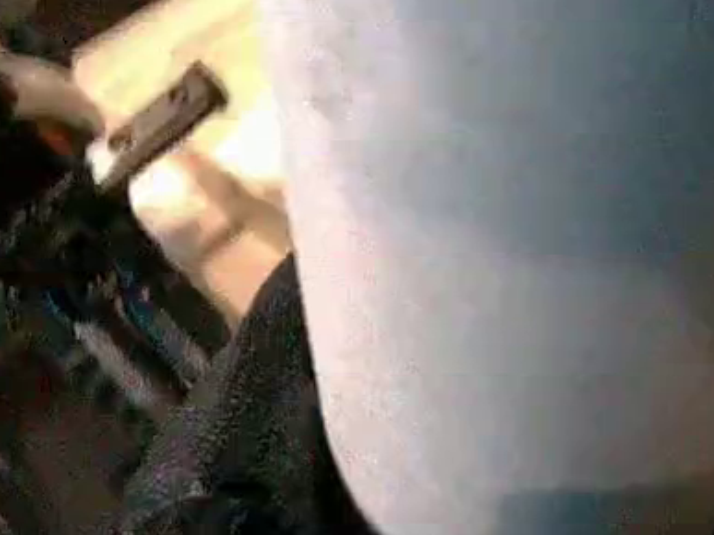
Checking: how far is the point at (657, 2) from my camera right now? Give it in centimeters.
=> 4 cm.
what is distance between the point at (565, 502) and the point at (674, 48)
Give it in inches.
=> 2 in.
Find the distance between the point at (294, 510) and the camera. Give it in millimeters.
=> 79 mm.
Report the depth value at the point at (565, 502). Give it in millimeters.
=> 67 mm.
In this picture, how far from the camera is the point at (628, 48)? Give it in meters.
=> 0.04 m.
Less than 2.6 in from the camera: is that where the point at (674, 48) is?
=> Yes.
